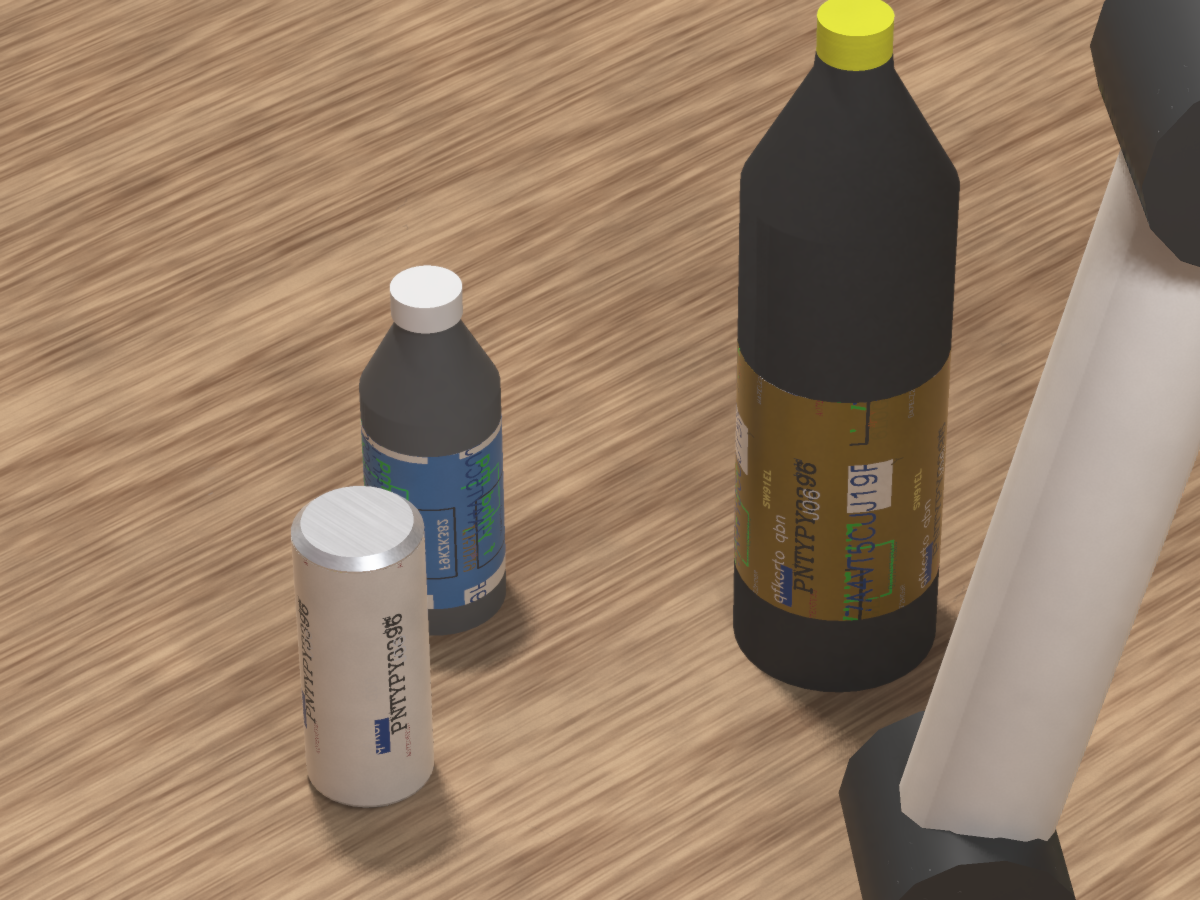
(1) Range to the surface at (362, 590)?
(A) 167cm (B) 248cm
Solution: A
(2) How distant is the can located at (363, 645) from the bottle located at (843, 369)?
(A) 12cm (B) 7cm (C) 22cm
Solution: C
(3) how far is it the surface at (362, 590) to the surface at (494, 452)
(A) 63cm (B) 7cm (C) 30cm (D) 14cm
Solution: D
(4) Is the can located at (363, 645) at less than 400cm from the camera?
(A) No (B) Yes
Solution: B
